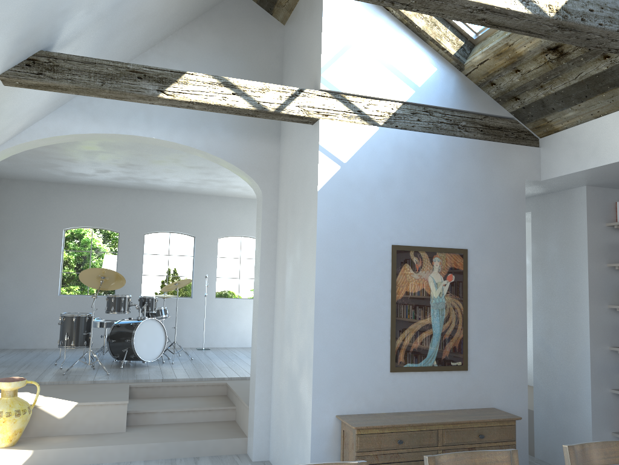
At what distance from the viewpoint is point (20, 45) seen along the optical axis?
3.56 meters

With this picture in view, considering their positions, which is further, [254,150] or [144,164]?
[144,164]

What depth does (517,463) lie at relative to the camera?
2.41 meters

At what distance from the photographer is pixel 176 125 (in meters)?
5.30

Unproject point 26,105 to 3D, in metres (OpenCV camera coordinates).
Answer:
(-2.35, -1.05, 4.44)

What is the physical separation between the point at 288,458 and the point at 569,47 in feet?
13.2

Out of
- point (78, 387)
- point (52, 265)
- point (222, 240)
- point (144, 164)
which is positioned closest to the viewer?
point (78, 387)

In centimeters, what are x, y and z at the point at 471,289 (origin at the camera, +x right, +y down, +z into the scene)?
(142, 50, 471)

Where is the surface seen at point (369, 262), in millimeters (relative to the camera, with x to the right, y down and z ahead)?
(497, 247, 4430)

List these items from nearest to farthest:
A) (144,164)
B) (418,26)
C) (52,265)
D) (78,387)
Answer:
1. (418,26)
2. (78,387)
3. (144,164)
4. (52,265)

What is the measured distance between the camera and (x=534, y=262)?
583 centimetres

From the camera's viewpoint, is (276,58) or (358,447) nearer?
(358,447)

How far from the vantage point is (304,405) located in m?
4.35

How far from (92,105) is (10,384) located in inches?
106

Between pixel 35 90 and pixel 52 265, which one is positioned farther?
pixel 52 265

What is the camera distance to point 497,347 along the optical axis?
15.6ft

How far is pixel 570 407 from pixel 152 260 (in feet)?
24.6

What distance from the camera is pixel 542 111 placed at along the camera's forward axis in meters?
4.75

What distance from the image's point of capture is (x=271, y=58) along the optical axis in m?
5.67

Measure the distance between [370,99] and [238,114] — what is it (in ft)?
3.71

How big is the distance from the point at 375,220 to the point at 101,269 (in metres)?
4.41

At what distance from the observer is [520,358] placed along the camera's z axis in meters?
4.80

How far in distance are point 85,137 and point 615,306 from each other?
5.30 meters
